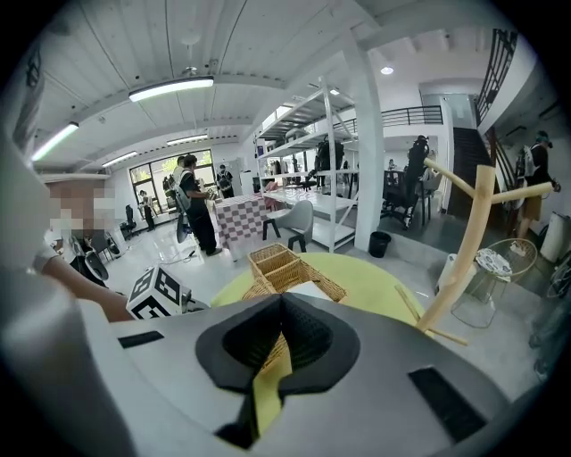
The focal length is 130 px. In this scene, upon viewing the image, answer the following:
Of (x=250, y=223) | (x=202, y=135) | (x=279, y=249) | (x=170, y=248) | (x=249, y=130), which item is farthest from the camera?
(x=249, y=130)

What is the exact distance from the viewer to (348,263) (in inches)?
18.63

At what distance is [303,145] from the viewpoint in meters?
1.787

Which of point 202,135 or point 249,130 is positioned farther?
point 249,130

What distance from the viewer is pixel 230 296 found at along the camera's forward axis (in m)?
0.390

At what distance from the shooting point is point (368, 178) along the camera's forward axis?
135.3 centimetres

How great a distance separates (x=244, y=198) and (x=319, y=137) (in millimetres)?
1291

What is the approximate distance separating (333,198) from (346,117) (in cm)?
697.1

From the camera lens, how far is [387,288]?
0.332 m

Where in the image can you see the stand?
(473, 240)

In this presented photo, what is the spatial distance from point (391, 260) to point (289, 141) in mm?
2212

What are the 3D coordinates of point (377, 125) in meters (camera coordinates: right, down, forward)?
(1.016, -1.091, 1.091)

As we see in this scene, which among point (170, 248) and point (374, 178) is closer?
point (374, 178)

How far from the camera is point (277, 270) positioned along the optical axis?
14.89 inches

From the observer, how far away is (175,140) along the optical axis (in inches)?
111.09

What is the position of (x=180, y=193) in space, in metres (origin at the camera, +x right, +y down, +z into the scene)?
(-1.411, -0.442, 1.551)

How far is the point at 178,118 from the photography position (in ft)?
7.316

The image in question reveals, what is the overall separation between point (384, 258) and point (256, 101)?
4.014 metres
